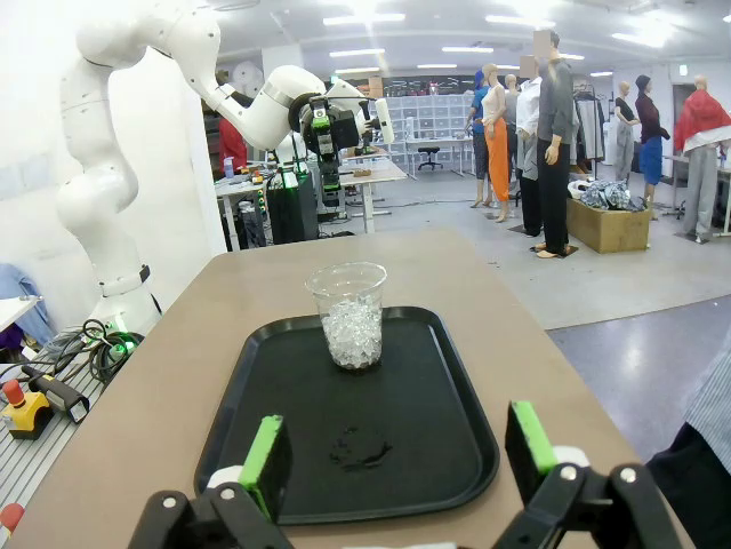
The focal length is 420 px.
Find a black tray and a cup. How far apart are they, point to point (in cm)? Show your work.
Black tray: pixel (394, 440), depth ≈ 35.0 cm
Cup: pixel (354, 309), depth ≈ 42.5 cm
Offset across the image ≈ 11.8 cm
Depth offset = 42.5 - 35.0 = 7.5 cm
Total distance = √(offset across the image² + depth offset²) = √(11.8² + 7.5²) = 14.0 cm
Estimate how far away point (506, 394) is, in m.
0.384
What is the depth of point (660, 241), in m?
3.184
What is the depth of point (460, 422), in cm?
35.6
